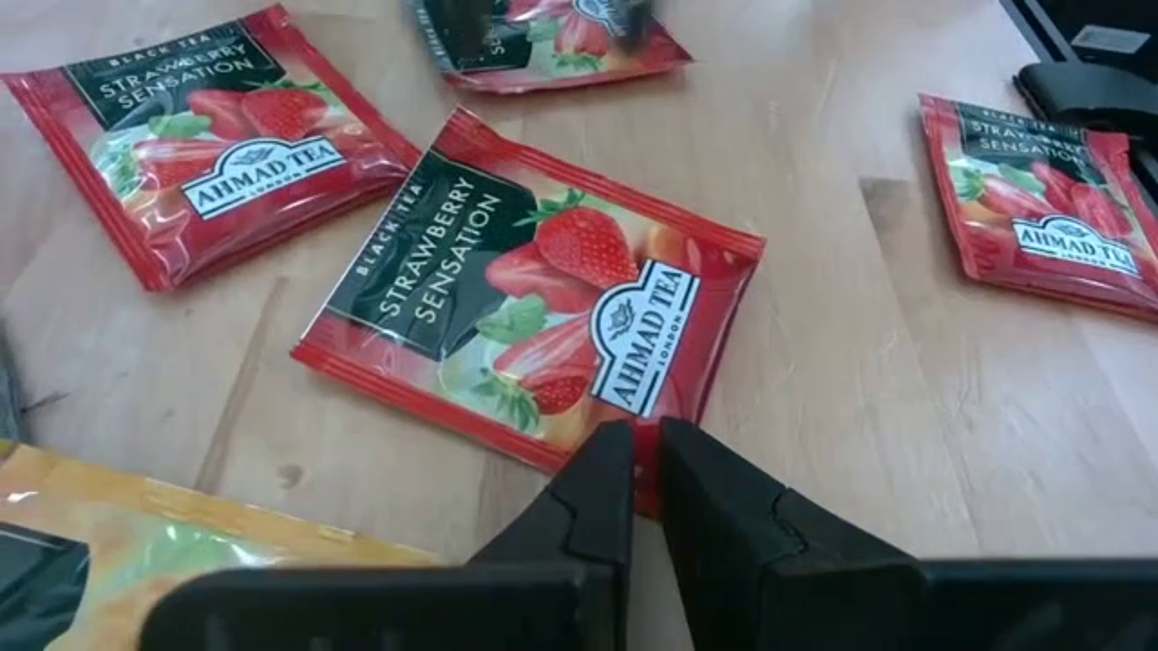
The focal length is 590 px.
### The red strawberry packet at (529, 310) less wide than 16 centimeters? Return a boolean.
true

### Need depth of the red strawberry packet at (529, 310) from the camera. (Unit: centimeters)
12 centimeters

